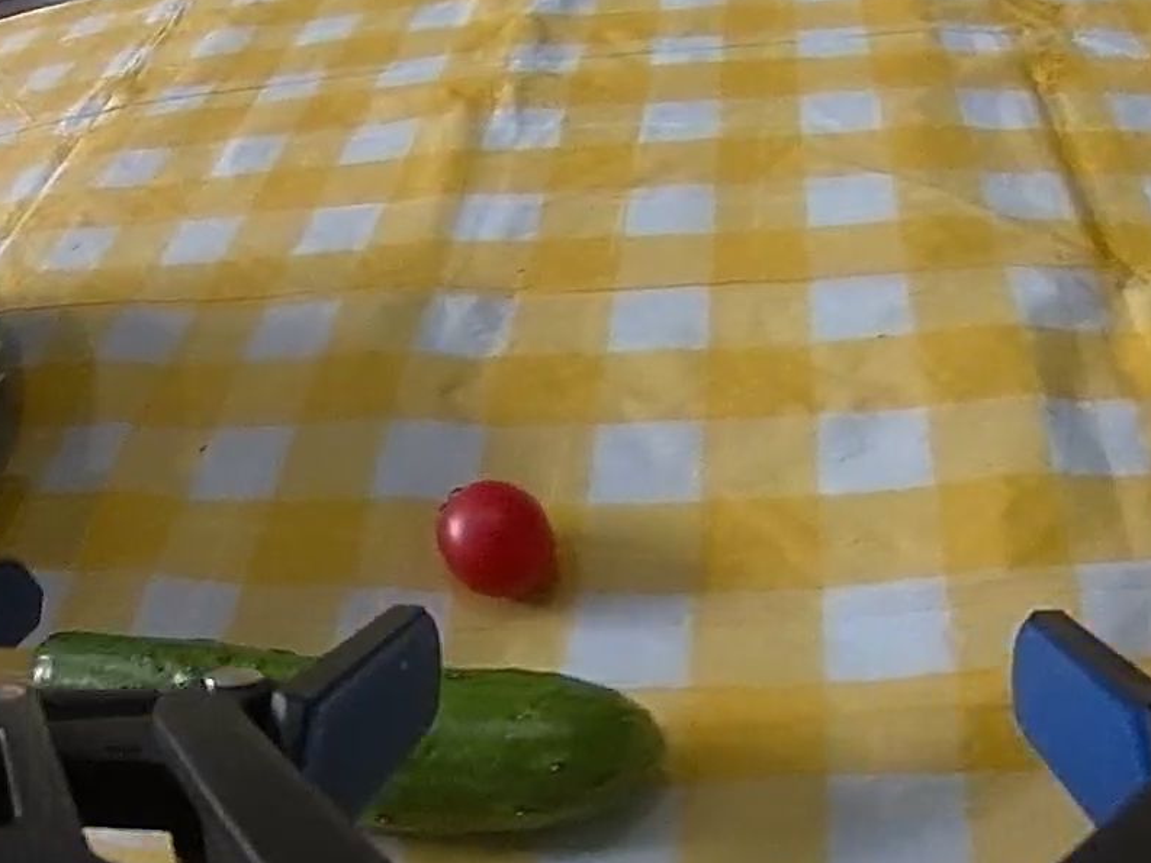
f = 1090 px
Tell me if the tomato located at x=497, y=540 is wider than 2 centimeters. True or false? True.
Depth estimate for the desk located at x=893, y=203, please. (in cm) 36.7 centimeters.
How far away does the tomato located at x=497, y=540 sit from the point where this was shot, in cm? 25.9 centimeters.
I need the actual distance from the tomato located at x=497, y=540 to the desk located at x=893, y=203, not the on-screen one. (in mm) 184 millimeters.
